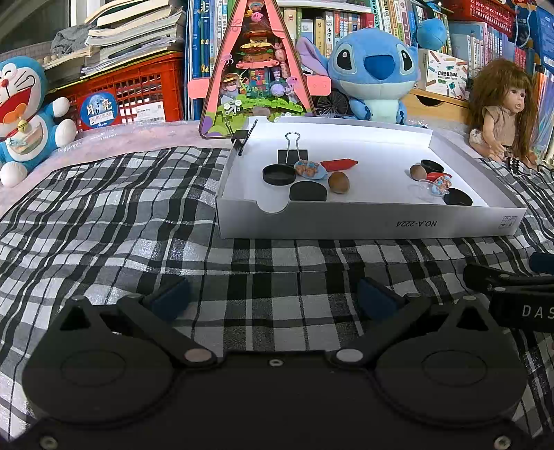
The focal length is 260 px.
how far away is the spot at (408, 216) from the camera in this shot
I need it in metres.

Approximately 0.171 m.

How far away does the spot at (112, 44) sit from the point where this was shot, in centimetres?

32.0 cm from the camera.

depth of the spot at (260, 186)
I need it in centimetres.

That's 24.3 cm.

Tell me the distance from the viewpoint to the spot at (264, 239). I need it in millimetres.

It's roughly 185 mm from the lens.

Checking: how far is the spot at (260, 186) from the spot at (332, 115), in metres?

roughly 0.281 m

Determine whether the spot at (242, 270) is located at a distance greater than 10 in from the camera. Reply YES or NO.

NO.

